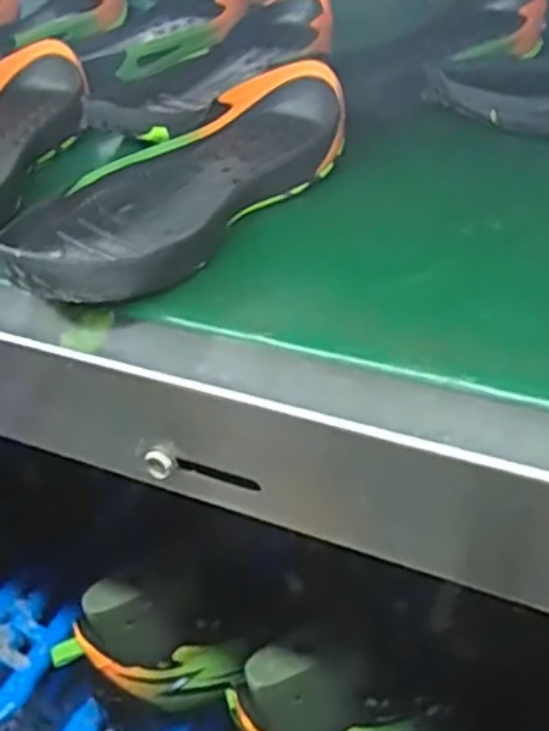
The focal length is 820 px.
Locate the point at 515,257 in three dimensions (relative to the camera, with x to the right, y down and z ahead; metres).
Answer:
(0.131, -0.060, 0.458)

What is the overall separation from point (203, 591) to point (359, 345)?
1.094ft

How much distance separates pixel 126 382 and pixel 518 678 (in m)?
0.41

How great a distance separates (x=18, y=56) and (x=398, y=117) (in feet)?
1.00

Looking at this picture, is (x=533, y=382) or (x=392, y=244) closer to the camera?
(x=533, y=382)

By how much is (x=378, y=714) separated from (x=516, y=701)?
0.10 m

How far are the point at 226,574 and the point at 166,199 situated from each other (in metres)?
0.32

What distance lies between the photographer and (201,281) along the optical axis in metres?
0.46

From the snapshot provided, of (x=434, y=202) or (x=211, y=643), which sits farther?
(x=211, y=643)

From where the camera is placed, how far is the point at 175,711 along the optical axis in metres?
0.69

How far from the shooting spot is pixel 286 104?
0.56 metres

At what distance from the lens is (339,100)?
54.6cm

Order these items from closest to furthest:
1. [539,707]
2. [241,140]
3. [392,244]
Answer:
[392,244] → [241,140] → [539,707]

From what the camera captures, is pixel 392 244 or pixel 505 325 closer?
pixel 505 325

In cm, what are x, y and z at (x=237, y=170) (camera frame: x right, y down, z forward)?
(-2.4, -12.5, 51.7)

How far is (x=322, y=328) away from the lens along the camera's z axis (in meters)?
0.43

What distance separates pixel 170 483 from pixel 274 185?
19.9 centimetres

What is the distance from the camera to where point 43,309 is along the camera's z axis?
1.456 ft

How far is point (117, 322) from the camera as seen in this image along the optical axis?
1.416 feet

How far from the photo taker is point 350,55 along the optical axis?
660 millimetres

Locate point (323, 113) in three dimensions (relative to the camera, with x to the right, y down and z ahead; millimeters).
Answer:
(33, -172, 549)

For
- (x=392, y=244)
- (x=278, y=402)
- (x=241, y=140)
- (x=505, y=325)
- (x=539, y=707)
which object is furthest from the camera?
(x=539, y=707)

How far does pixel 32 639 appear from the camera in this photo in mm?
785
